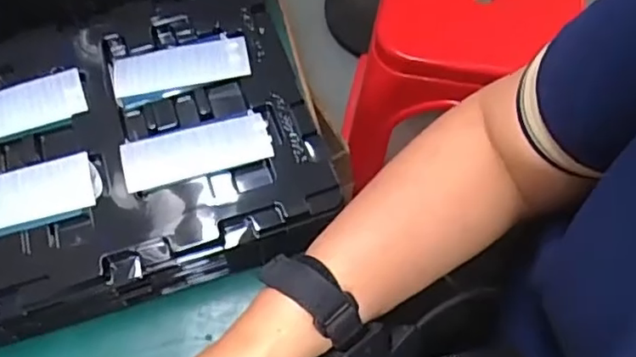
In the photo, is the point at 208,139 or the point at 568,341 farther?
the point at 208,139

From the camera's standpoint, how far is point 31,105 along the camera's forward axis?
1.421ft

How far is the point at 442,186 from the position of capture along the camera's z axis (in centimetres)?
37.2

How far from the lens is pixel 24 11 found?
490 mm

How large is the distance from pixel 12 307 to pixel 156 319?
9.2 centimetres

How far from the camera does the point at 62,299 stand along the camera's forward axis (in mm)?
380

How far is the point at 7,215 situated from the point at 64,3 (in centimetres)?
19.6

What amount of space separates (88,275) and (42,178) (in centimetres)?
7.8

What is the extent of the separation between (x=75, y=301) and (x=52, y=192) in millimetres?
74

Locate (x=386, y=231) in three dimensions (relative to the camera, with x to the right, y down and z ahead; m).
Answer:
(0.041, 0.032, 0.365)

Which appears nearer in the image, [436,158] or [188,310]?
[436,158]

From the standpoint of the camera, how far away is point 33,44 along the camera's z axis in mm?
454

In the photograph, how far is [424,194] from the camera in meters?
0.37

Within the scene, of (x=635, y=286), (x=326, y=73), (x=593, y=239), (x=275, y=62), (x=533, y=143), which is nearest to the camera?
(x=635, y=286)

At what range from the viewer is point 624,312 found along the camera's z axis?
0.872 feet

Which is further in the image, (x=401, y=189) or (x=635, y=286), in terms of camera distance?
(x=401, y=189)

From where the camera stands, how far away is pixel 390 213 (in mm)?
369

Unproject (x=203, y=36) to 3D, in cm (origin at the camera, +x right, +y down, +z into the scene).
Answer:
(-8.9, -11.1, 46.7)

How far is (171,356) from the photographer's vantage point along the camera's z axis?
40.4cm

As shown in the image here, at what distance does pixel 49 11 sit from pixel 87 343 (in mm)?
274

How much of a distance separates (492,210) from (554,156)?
0.05m

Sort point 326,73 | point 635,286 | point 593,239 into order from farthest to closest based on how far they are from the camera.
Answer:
point 326,73, point 593,239, point 635,286

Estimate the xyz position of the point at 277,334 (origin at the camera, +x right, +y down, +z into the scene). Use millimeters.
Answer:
(-22, 85, 332)
